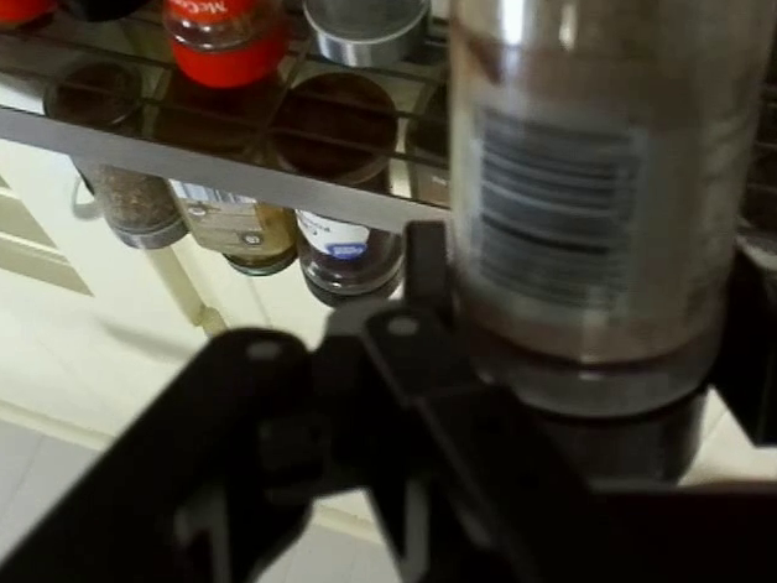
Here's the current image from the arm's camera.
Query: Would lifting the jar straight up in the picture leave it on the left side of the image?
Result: no
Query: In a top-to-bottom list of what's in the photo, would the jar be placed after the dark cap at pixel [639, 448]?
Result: no
